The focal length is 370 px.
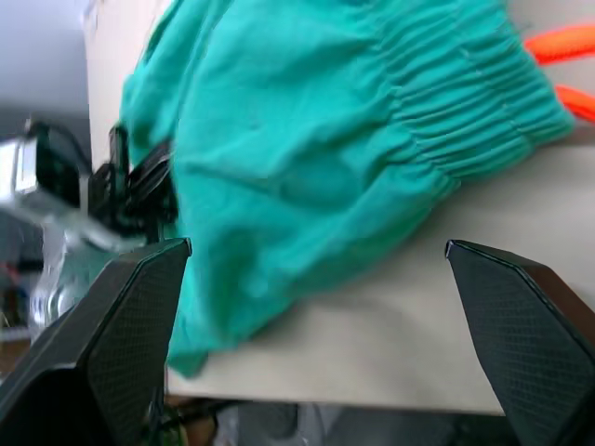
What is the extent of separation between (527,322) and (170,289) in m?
0.075

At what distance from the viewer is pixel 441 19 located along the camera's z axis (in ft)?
0.308

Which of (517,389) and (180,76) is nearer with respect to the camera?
(517,389)

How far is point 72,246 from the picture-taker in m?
0.290

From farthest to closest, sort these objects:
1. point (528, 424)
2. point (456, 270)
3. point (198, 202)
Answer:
point (198, 202), point (456, 270), point (528, 424)

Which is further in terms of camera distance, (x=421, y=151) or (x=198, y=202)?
(x=198, y=202)

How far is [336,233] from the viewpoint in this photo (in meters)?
0.120

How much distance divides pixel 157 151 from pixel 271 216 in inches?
6.49

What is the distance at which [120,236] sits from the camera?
278mm

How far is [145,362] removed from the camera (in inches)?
2.80

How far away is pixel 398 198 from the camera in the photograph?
0.336ft

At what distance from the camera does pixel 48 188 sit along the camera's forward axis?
233mm

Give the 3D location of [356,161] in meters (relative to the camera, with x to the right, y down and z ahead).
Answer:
(0.017, -0.017, 0.107)

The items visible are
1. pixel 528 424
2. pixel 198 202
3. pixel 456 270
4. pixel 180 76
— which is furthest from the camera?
pixel 180 76

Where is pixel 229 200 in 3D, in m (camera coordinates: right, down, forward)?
(-0.027, -0.008, 0.146)

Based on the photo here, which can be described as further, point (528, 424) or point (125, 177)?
point (125, 177)

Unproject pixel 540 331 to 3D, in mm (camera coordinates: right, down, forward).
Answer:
(43, 19, 64)

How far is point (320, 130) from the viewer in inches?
4.29

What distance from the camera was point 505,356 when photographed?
0.074 m

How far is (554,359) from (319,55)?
0.095 metres

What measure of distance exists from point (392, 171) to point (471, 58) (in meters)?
0.034

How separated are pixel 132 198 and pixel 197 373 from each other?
177 millimetres
